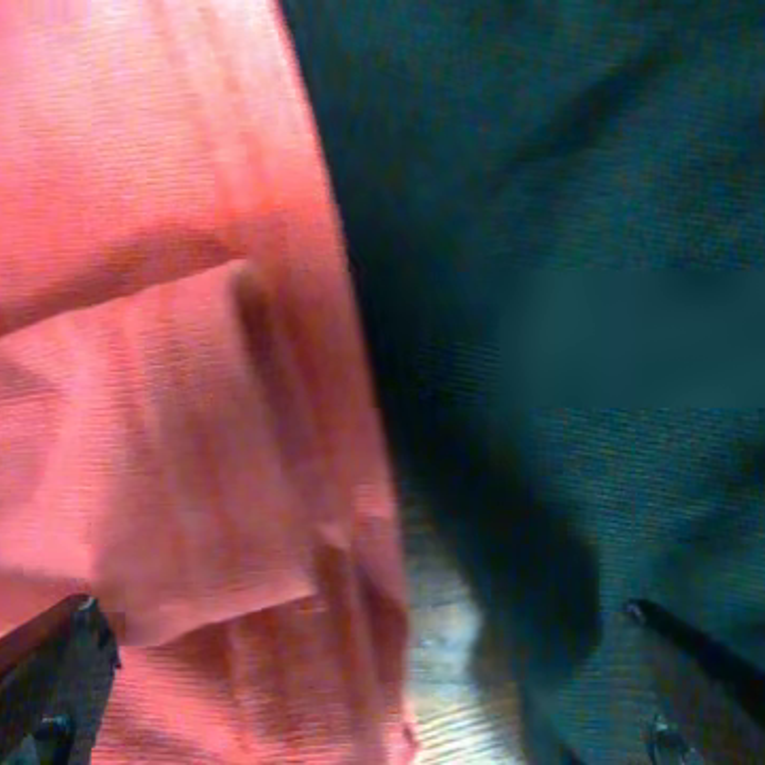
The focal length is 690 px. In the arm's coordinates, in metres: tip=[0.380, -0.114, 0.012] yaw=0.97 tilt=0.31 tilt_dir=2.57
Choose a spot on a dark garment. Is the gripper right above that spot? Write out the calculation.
Dark garment: pixel (691, 234)
Going straight down, the gripper lands at: (357, 595)
Offset right in the image ≈ 0.047 m
Offset up in the image ≈ 0.055 m
Image right, in the arm's axes = (cos(yaw), sin(yaw)) = (cos(0.97), sin(0.97)) = (0.565, 0.825)
Image up, in the arm's axes = (-sin(yaw), cos(yaw)) = (-0.825, 0.565)
Move = offset right × image right + offset up × image up = 0.047 × (0.565, 0.825) + 0.055 × (-0.825, 0.565) = (-0.019, 0.070) m
New position = tip + move = (0.380, -0.114) + (-0.019, 0.070) = (0.361, -0.044) m
Distance to move = √((-0.019)² + 0.070²) = 0.073 m
Lined up (within 0.02 m)? 0.073 ≥ 0.02, so no
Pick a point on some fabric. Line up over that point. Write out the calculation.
Fabric: pixel (30, 396)
Going straight down, the gripper lands at: (357, 595)
Offset right in the image ≈ -0.049 m
Offset up in the image ≈ 0.031 m
Image right, in the arm's axes = (cos(yaw), sin(yaw)) = (cos(0.97), sin(0.97)) = (0.565, 0.825)
Image up, in the arm's axes = (-sin(yaw), cos(yaw)) = (-0.825, 0.565)
Move = offset right × image right + offset up × image up = -0.049 × (0.565, 0.825) + 0.031 × (-0.825, 0.565) = (-0.053, -0.023) m
New position = tip + move = (0.380, -0.114) + (-0.053, -0.023) = (0.327, -0.137) m
Distance to move = √((-0.053)² + (-0.023)²) = 0.058 m
Lined up already (within 0.02 m)? 0.058 ≥ 0.02, so no
